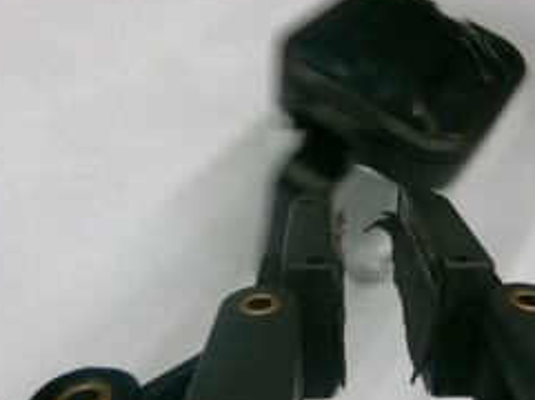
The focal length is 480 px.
Edge to edge, the container spans 68 millimetres.
